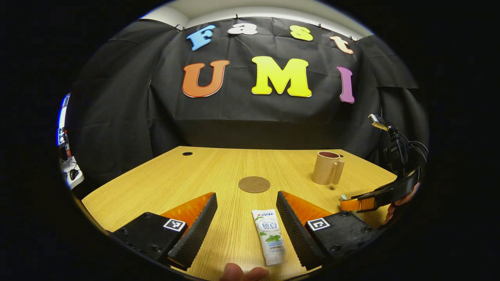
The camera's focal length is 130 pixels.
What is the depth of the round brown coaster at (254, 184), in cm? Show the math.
Real size ~ 8.3 cm
Opposite edges: (238, 184), (270, 184)
Size in pixels = 270 - 238 = 32 px
Distance = focal length * real size / size in pixels = 130 * 8.3 / 32 = 33.7 cm
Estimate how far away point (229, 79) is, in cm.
63.0
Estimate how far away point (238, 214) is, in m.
0.201
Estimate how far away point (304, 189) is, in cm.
28.1
